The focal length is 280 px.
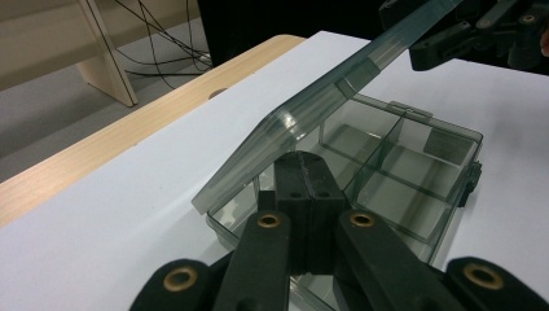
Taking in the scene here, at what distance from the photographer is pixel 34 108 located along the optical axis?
5.100 feet

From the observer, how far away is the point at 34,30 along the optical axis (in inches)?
42.74

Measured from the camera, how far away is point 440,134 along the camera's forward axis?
250 millimetres

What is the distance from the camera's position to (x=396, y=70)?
410 mm

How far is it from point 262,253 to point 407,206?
0.674 ft

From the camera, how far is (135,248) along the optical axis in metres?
0.218

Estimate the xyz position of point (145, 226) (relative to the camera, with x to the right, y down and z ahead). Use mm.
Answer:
(-106, 59, 232)

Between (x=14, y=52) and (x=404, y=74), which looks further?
(x=14, y=52)

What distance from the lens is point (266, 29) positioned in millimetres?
1095

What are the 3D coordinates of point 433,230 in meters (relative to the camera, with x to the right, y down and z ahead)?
(0.123, 0.058, 0.214)

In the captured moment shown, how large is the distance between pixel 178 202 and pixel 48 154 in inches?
53.92

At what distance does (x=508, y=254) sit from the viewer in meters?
0.199

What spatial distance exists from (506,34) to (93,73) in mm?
1808

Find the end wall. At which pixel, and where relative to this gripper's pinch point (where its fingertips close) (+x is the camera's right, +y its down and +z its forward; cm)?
(443, 196), offset (13.4, 2.9, 12.3)

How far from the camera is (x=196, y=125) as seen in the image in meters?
0.335

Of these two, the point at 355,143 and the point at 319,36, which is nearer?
the point at 355,143

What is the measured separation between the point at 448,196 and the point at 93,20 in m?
1.458

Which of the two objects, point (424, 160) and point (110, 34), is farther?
point (110, 34)
